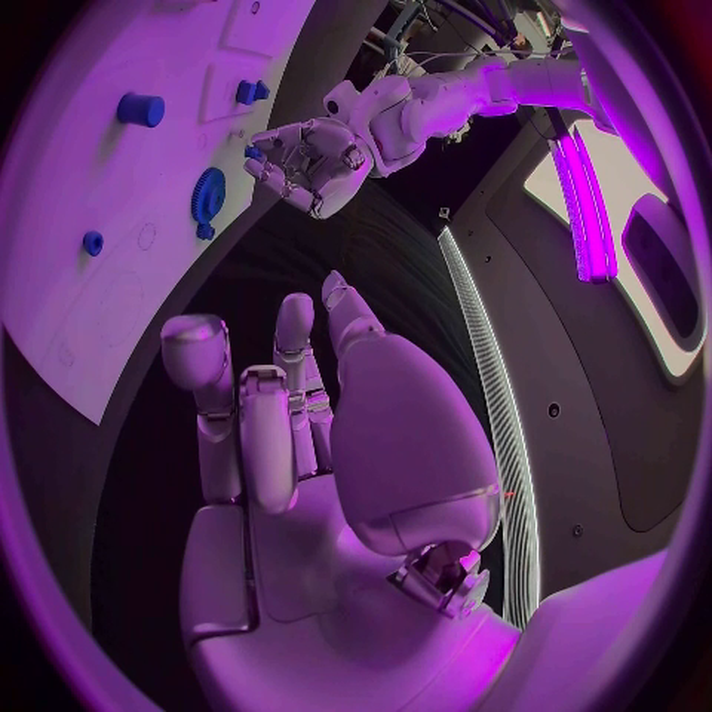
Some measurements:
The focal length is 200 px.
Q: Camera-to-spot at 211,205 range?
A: 18.0 cm.
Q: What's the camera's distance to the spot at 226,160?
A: 18.7 cm.
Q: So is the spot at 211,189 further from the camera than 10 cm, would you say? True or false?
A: True.
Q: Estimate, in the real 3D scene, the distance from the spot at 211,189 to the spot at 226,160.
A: 5.2 cm.
